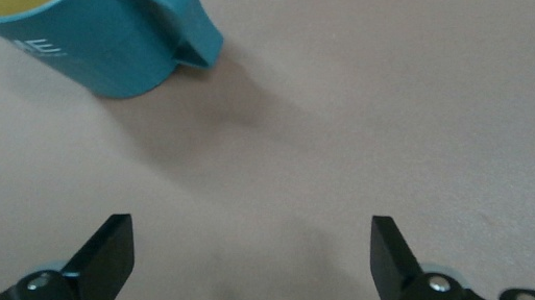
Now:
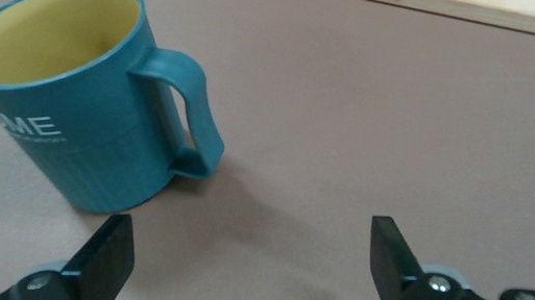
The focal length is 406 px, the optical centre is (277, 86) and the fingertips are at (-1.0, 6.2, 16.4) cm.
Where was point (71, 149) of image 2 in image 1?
[75, 60]
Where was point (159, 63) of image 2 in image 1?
out of view
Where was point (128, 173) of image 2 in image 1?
[134, 70]
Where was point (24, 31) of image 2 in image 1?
out of view
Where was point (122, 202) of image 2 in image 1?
[134, 90]
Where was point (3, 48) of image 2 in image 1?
out of view
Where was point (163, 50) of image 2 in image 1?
out of view
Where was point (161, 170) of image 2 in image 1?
[165, 61]
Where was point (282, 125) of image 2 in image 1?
[283, 6]
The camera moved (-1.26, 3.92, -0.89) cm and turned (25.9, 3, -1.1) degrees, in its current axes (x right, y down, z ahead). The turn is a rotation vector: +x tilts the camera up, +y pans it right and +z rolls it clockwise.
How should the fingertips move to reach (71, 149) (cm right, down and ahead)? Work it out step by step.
Same point in image 1: (75, 60)
Lens distortion: small
Without the rotation = (75, 60) rotated by (-25.9, -3, 1.1) degrees = (29, 249)
Parallax in y = 249 - 149 = 100 px
Pixels from centre = 249 - 86 = 163 px
Depth = (focal length * move down - pixels from centre * move ahead) / parallax = (406 * 3.92 - 163 * (-0.89)) / 100 = (1591.52 - (-145.07)) / 100 = 1736.59 / 100 = 17.4 cm
Right of the camera = (x - centre x) * depth / focal length = (71 - 277) * 17.4 / 406 = -8.8 cm
Down from the camera = (y - centre y) * depth / focal length = (149 - 86) * 17.4 / 406 = 2.7 cm
Offset = (right, down, depth) - fingertips = (-8.8, 2.7, 17.4) - (-1.0, 6.2, 16.4) = (-7.8, -3.5, 1.0) cm
Between the fingers? no
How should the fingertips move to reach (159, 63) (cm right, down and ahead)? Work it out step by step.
Same point in image 1: out of view, so can't triangulate
Estimated depth: about 17.3 cm
Right of the camera = (x - centre x) * depth / focal length = (159 - 277) * 17.3 / 406 = -5.0 cm
Down from the camera = (y - centre y) * depth / focal length = (63 - 86) * 17.3 / 406 = -1.0 cm
Offset = (right, down, depth) - fingertips = (-5.0, -1.0, 17.3) - (-1.0, 6.2, 16.4) = (-4.0, -7.2, 0.9) cm
Between the fingers? no
